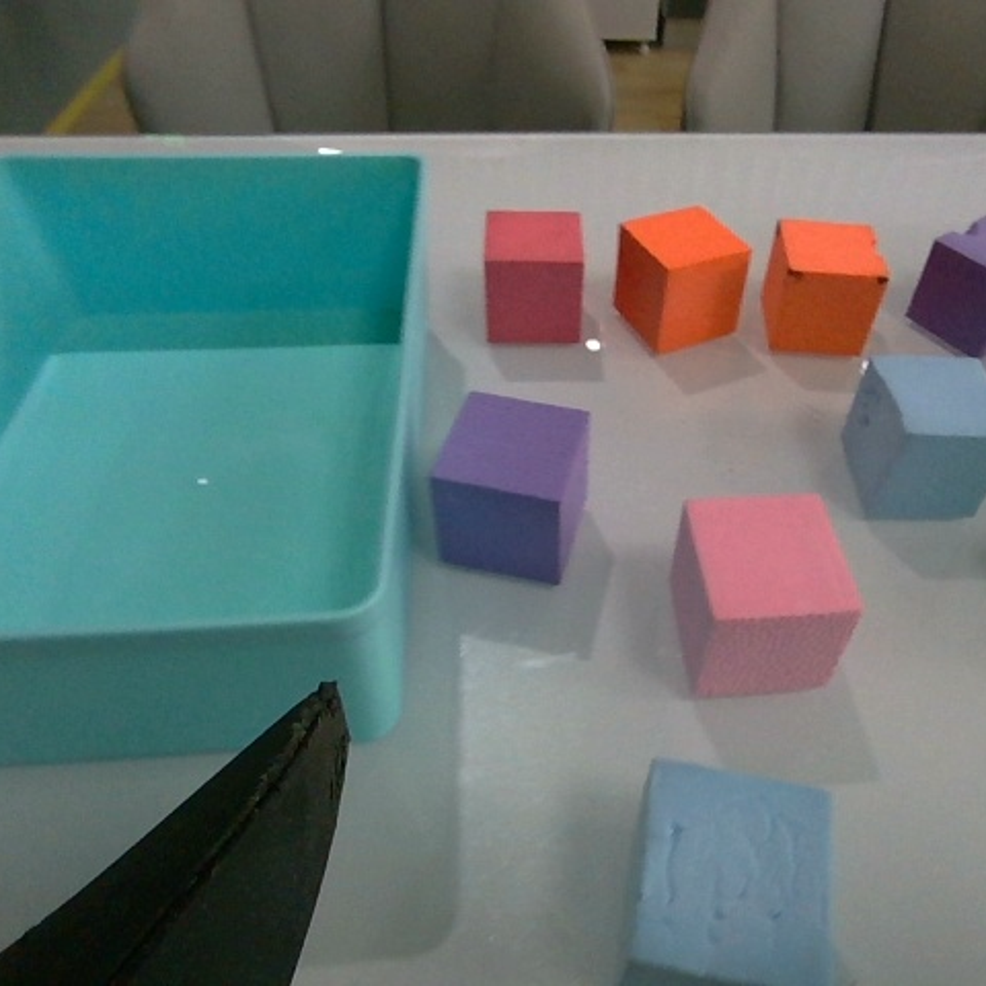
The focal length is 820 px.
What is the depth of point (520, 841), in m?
0.309
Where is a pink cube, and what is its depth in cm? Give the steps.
Pixel: (531, 247)
Opposite edges: (534, 212), (534, 342)
Apparent size = 342 - 212 = 130 px
True size ≈ 7.8 cm
Depth = focal length × true size / apparent size = 820 × 7.8 / 130 = 49.2 cm
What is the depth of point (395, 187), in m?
0.472
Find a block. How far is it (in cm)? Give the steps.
Pixel: (763, 590)
Opposite edges: (761, 497), (771, 690)
Apparent size = √((771 - 761)² + (690 - 497)²) = 193 px
True size ≈ 8.1 cm
Depth = focal length × true size / apparent size = 820 × 8.1 / 193 = 34.4 cm
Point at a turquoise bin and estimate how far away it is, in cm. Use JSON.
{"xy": [187, 487], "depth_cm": 42.3}
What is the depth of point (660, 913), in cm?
23.5
